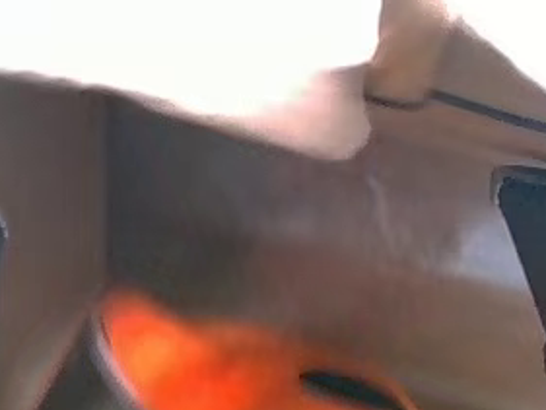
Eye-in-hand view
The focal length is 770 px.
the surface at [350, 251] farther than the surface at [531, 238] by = 7 cm.
